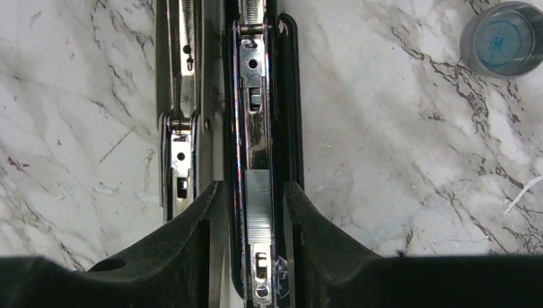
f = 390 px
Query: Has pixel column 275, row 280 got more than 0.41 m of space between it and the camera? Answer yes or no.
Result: no
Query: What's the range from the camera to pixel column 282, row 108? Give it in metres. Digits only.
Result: 0.185
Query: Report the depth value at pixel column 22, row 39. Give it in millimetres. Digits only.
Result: 216
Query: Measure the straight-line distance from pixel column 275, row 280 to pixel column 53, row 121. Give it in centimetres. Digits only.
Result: 15.5
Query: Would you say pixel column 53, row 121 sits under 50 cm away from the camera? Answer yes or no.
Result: yes
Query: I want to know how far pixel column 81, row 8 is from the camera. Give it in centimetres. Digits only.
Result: 20.7
